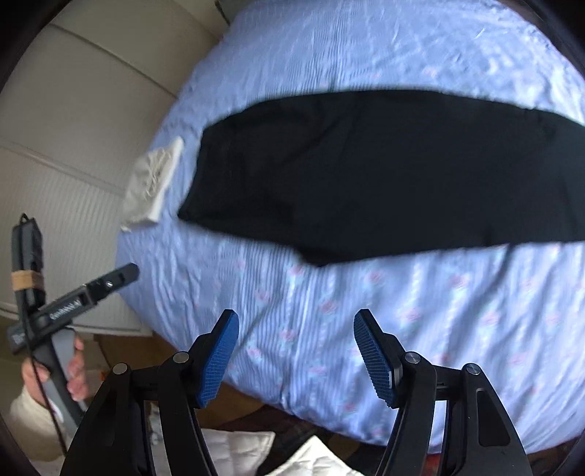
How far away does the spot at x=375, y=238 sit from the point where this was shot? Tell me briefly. Measured from the camera, the spot at x=375, y=238 is 9.4 inches away.
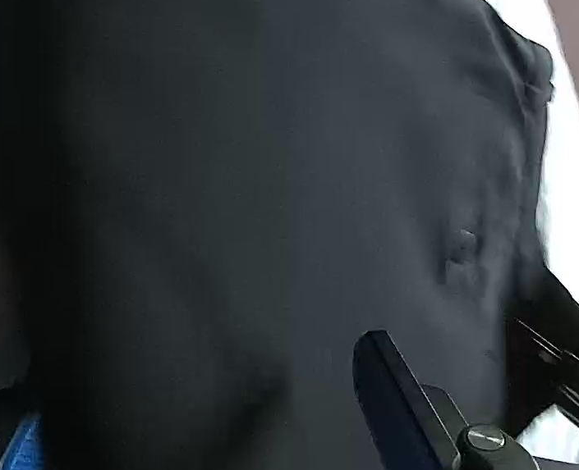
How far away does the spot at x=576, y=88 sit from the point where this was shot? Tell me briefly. Measured from the camera, the spot at x=576, y=88 is 48.3 inches away.
